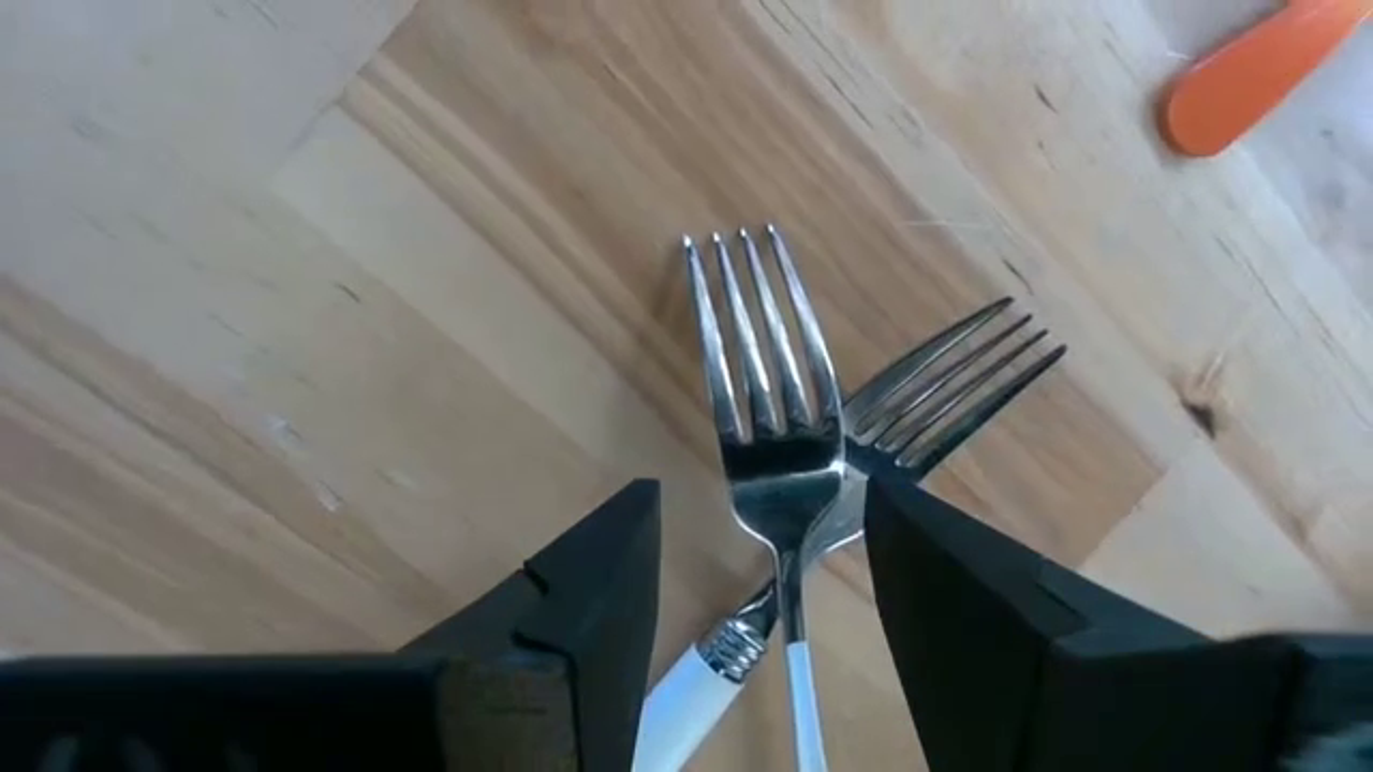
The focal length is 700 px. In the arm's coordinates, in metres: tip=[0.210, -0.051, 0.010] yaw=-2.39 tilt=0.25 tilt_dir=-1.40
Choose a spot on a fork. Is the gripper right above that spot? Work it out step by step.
Fork: at (784, 457)
Spot straight below the gripper: (746, 475)
Error right in the picture ≈ 0.006 m
Error up in the picture ≈ 0.002 m
Picture right, in the arm's axes = (cos(yaw), sin(yaw)) = (cos(-2.39), sin(-2.39)) = (-0.731, -0.683)
Picture up, in the arm's axes = (-sin(yaw), cos(yaw)) = (0.683, -0.731)
Move = error right × picture right + error up × picture up = 0.006 × (-0.731, -0.683) + 0.002 × (0.683, -0.731) = (-0.003, -0.006) m
Goal = tip + move = (0.210, -0.051) + (-0.003, -0.006) = (0.207, -0.057) m
Distance to move = √((-0.003)² + (-0.006)²) = 0.007 m
Lined up (within 0.02 m)? 0.007 < 0.02, so yes
